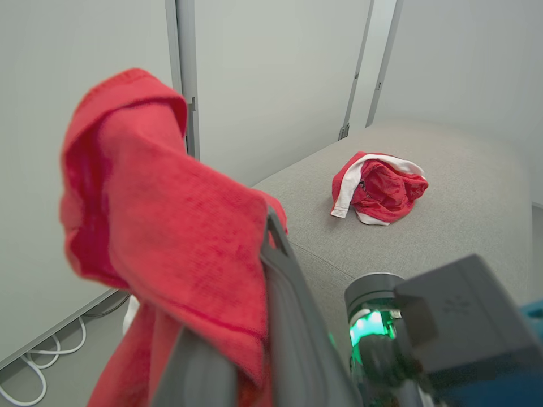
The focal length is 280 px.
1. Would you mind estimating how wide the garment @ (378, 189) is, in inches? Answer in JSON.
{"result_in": 5}
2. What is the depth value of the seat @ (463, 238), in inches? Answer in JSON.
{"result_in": 19}
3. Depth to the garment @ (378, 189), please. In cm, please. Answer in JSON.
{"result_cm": 49}
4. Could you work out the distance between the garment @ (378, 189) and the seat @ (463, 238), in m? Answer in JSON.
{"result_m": 0.17}
